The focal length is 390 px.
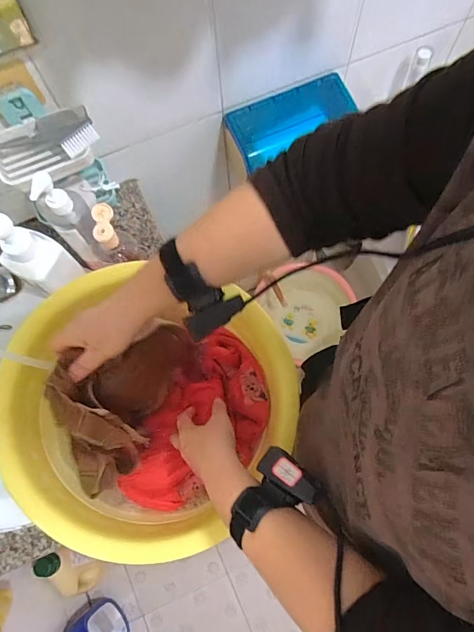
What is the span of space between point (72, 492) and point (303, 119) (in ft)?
2.404

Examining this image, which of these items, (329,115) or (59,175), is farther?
(329,115)

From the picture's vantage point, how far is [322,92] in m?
0.791

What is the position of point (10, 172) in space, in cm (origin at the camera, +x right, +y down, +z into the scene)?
(-33.1, -20.3, 63.2)

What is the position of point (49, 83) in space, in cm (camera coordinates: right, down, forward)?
(-26.1, -31.8, 62.2)

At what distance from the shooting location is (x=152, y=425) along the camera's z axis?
558mm

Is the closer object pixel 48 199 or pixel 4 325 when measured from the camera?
pixel 48 199

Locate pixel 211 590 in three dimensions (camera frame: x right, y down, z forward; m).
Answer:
(-0.087, 0.931, 1.194)

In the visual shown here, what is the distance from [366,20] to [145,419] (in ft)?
2.521

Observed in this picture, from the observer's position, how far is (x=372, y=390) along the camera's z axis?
0.867 ft

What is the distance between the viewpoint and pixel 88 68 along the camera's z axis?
62.5 cm

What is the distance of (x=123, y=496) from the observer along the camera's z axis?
543mm

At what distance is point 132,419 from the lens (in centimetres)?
55.4

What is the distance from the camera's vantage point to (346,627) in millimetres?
250

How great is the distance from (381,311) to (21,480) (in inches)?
18.48

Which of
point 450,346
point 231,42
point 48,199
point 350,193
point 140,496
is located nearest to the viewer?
point 450,346

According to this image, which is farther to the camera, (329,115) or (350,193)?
(329,115)

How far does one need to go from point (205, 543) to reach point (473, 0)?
102.8 centimetres

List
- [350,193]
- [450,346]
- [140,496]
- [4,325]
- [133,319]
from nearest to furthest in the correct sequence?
[450,346] < [350,193] < [133,319] < [140,496] < [4,325]

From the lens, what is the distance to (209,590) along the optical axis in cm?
118.9

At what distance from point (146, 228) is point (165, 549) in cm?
56.4

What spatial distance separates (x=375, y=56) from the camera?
0.809 m

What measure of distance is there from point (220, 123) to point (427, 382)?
71.5 centimetres
